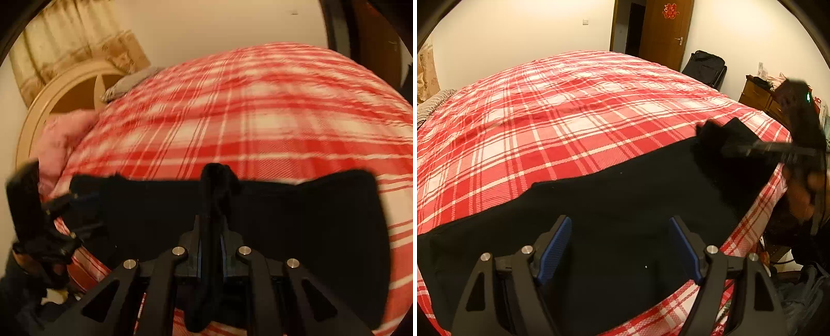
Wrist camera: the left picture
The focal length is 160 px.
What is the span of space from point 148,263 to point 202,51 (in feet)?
7.695

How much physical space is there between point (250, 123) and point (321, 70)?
0.436m

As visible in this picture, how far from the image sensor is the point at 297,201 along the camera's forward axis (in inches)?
5.23

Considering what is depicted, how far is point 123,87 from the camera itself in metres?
1.002

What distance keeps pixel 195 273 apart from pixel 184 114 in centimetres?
37.2

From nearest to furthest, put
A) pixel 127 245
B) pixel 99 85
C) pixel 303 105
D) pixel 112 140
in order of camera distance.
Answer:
pixel 127 245, pixel 303 105, pixel 112 140, pixel 99 85

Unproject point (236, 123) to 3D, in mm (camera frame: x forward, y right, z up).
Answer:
(272, 52, 98)

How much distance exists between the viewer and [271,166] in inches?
7.30

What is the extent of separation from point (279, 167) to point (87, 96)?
1459 mm

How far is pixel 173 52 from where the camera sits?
1.658m

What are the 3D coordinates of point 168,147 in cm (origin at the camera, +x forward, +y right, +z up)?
(29.7, -7.6, 5.8)

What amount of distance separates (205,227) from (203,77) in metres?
0.646

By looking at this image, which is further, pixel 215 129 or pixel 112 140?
pixel 112 140

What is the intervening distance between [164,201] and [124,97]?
3.512 feet

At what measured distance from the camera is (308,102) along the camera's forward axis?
0.817 feet

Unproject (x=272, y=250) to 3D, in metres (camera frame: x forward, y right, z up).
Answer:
(0.116, 0.054, -0.061)

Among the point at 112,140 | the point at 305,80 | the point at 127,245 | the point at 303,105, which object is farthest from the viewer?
the point at 112,140

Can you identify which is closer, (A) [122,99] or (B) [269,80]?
(B) [269,80]

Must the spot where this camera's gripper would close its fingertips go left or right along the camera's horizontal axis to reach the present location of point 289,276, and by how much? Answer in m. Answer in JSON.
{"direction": "right", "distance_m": 0.035}

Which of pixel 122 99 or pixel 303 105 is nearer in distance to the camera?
pixel 303 105

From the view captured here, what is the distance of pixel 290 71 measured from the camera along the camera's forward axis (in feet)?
1.218

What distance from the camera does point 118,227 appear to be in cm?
19.9

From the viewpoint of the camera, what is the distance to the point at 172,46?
1583mm

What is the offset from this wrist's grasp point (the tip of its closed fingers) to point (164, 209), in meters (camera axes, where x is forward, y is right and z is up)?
(0.062, -0.056, -0.004)

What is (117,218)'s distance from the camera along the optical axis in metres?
0.207

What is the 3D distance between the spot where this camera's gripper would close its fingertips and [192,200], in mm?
61

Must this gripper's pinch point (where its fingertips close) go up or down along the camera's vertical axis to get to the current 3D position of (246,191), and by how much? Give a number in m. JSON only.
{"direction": "up", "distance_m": 0.023}
